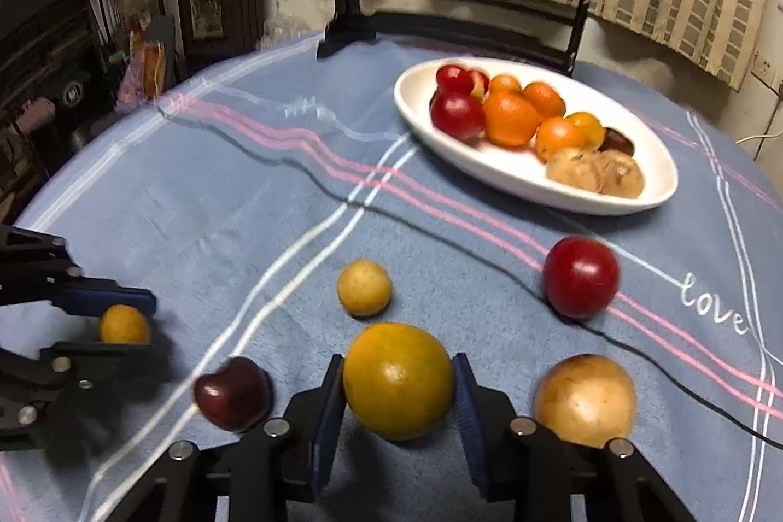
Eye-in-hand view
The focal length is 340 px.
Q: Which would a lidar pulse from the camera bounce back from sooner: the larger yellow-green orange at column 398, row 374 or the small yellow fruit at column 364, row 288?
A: the larger yellow-green orange
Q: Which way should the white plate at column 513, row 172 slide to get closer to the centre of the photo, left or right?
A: left
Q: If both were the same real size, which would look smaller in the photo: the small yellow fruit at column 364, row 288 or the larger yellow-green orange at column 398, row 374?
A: the small yellow fruit
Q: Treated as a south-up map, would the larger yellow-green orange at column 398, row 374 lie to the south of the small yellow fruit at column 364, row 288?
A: no
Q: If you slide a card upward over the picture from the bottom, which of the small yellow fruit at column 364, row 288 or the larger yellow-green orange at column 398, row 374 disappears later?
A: the small yellow fruit
